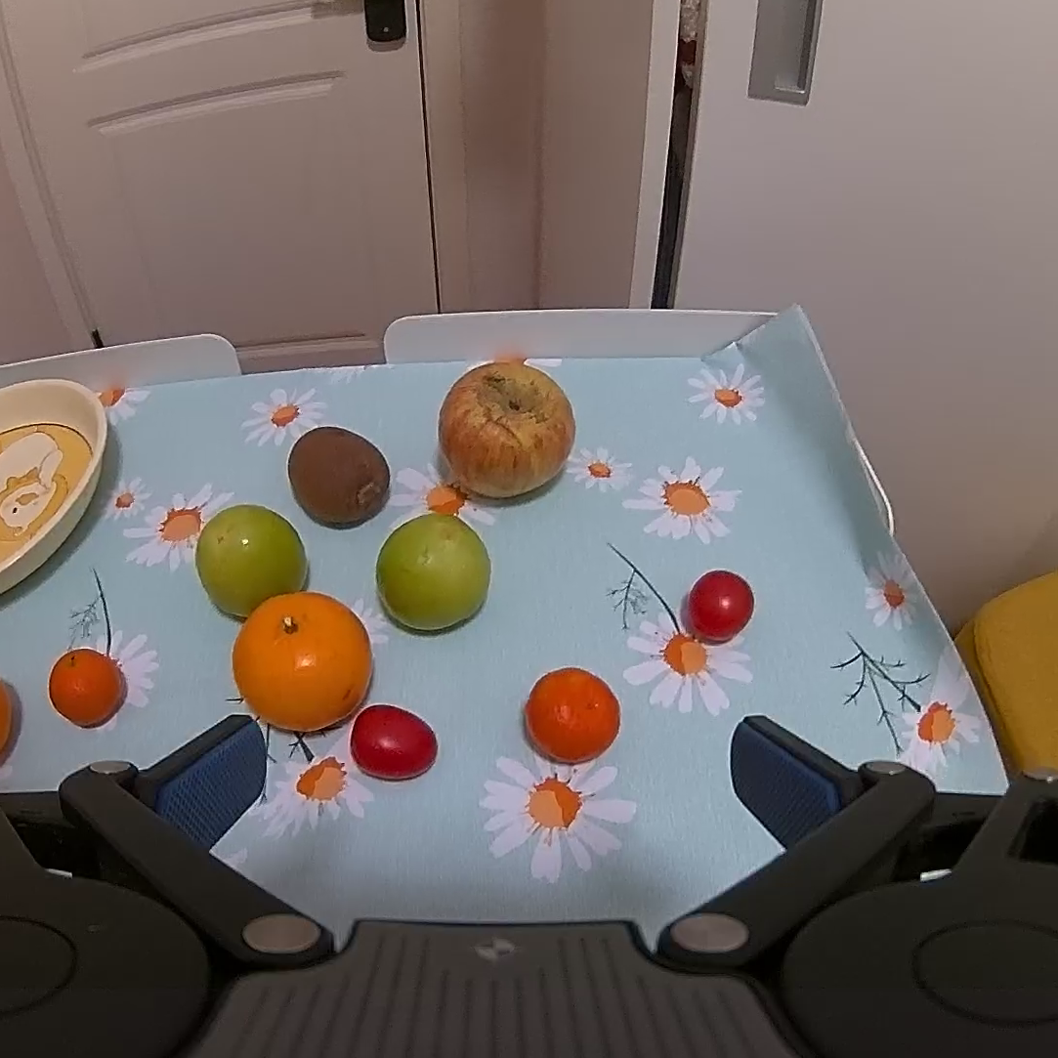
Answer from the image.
(1) If the blotchy red-yellow apple were moved halfway toward the red cherry tomato at [718, 604], would it then be right of the red cherry tomato at [718, 604] in the camera's view?
A: no
B: yes
Solution: A
(2) Horizontally in the camera view, the space between the red cherry tomato at [718, 604] and the blotchy red-yellow apple lies on which side of the blotchy red-yellow apple, right or left?
A: left
B: right
Solution: B
(3) If an opening were sized for the red cherry tomato at [718, 604] but the blotchy red-yellow apple needed to pass through, would it be too wide or too narrow?
A: too wide
B: too narrow
Solution: B
(4) Two boxes are each made to snugly fit one item, the red cherry tomato at [718, 604] or the blotchy red-yellow apple. Which box is made for the blotchy red-yellow apple, the bigger box or the smaller box?
A: the bigger box
B: the smaller box
Solution: A
